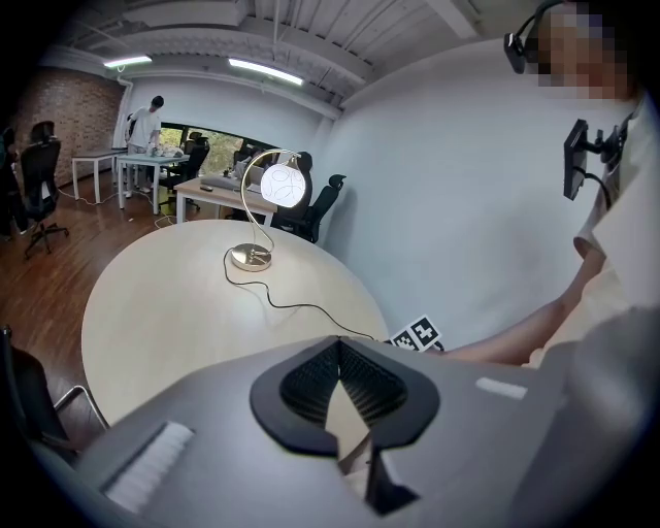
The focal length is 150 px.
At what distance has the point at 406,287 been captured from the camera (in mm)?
873

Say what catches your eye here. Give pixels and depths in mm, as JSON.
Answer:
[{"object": "lamp", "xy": [285, 183], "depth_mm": 384}]

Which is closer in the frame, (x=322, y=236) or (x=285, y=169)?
(x=285, y=169)

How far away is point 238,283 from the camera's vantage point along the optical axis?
1.437 ft

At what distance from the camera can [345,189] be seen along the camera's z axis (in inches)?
66.97

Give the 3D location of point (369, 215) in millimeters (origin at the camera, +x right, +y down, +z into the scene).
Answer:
(321, -402, 1282)

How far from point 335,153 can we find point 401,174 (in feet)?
5.479

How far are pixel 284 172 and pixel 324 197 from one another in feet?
4.467

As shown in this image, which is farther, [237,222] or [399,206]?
[399,206]

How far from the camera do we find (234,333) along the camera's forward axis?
12.24 inches

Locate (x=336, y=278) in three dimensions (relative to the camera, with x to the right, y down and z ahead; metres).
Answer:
(0.020, 0.077, 0.696)

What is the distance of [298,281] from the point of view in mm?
574

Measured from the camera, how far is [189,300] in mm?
311

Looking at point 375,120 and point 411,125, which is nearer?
point 411,125

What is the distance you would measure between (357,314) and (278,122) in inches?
159.55

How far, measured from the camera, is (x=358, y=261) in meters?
1.319

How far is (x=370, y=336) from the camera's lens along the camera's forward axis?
1.579ft

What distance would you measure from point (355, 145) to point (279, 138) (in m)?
2.259
